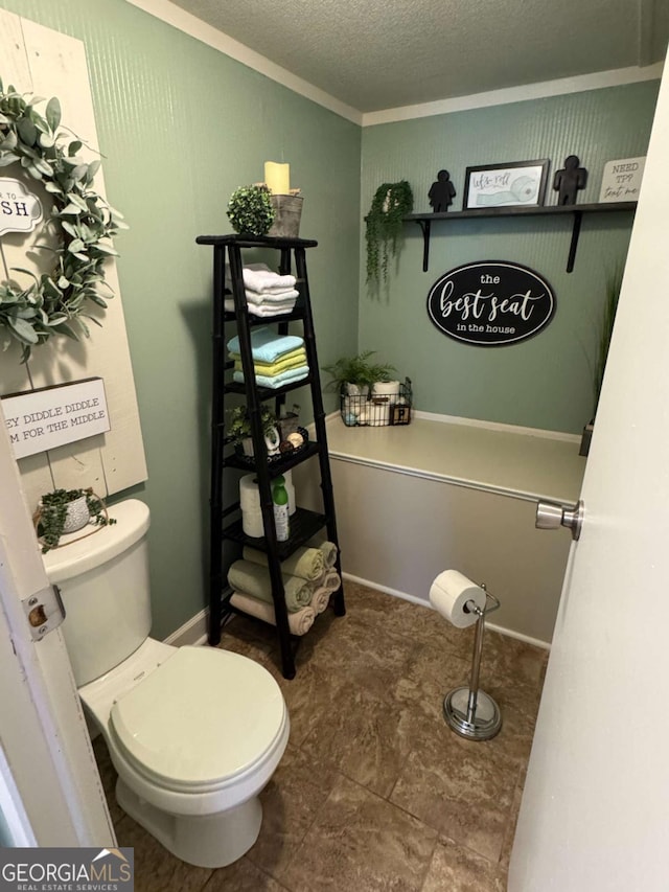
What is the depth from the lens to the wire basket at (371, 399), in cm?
246.7
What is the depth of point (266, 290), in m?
1.47
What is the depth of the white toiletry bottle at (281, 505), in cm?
167.9
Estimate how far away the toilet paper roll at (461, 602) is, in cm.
141.6
